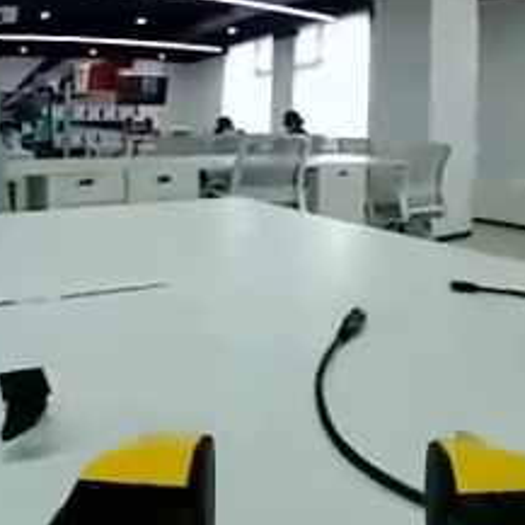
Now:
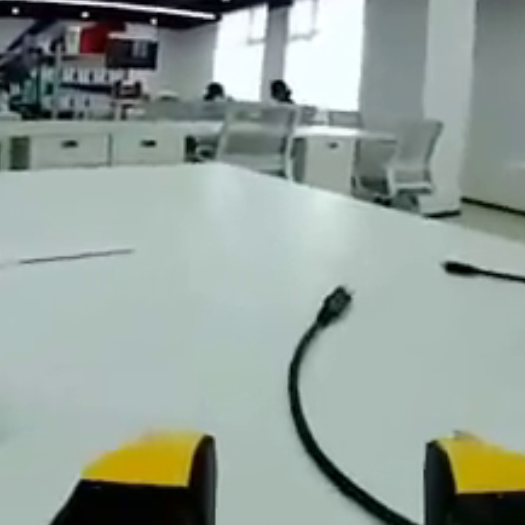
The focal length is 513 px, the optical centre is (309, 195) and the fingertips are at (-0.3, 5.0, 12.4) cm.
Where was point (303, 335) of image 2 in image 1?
[325, 350]
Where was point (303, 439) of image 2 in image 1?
[329, 435]
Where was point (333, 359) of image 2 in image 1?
[354, 370]
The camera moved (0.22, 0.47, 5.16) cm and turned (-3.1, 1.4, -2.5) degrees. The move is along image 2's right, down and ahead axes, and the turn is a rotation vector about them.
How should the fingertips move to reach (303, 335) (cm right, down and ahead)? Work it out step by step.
Match in image 1: (325, 350)
Lens distortion: too large to triangulate
Estimated depth ≈ 32.8 cm
Right of the camera ≈ -0.4 cm
Down from the camera ≈ 9.2 cm
From the fingertips = (right, down, depth) - fingertips = (-0.4, 9.2, 32.8) - (-0.3, 5.0, 12.4) = (-0.1, 4.2, 20.4) cm
Is that point where the fingertips would close? no
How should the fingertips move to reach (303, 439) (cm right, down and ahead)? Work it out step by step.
Match in image 1: (329, 435)
Lens distortion: noticeable, but triangulation still works here
Without the rotation = (329, 435) rotated by (3.1, -1.4, 2.5) degrees = (306, 402)
Shift in y = 402 - 439 = -37 px
Pixels from centre = 402 - 195 = 207 px
Depth = (focal length × move down - pixels from centre × move ahead) / shift = (513 × 0.47 - 207 × 5.16) / (-37) = (241.11 - 1068.12) / (-37) = -827.01 / (-37) = 22.4 cm
Right of the camera ≈ -0.3 cm
Down from the camera ≈ 11.6 cm
From the fingertips = (right, down, depth) - fingertips = (-0.3, 11.6, 22.4) - (-0.3, 5.0, 12.4) = (0.0, 6.6, 10.0) cm
Is that point where the fingertips would close? no
